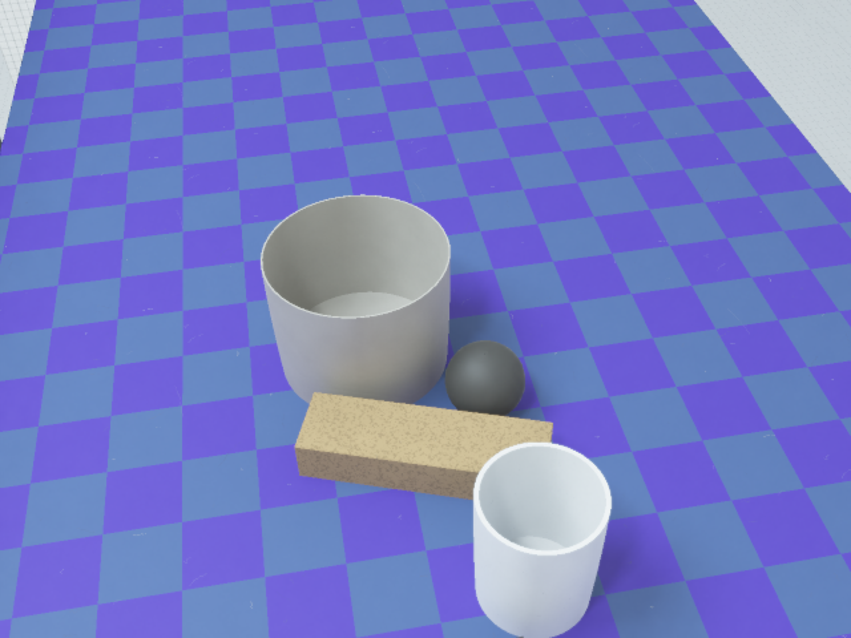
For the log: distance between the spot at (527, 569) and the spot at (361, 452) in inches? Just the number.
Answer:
6.3
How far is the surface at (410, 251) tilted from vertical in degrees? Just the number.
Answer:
1
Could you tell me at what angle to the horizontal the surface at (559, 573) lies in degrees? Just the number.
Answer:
89
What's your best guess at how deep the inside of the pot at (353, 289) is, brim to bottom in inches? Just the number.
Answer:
3.8
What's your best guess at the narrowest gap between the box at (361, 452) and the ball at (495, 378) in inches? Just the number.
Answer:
0.2
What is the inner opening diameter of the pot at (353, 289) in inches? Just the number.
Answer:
5.1
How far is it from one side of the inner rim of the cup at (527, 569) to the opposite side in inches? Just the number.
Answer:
2.8
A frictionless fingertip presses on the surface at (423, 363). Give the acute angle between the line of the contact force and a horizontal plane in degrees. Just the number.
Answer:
2
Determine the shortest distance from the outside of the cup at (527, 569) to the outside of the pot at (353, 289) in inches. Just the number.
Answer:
5.0
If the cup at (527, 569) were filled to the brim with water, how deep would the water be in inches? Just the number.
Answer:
3.6
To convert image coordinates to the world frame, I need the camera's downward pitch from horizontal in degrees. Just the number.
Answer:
44
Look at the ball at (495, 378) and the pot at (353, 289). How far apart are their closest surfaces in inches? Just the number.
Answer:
0.5
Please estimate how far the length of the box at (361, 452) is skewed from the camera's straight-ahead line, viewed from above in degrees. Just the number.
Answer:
78
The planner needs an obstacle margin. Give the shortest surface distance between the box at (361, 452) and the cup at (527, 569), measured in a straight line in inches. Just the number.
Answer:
0.8
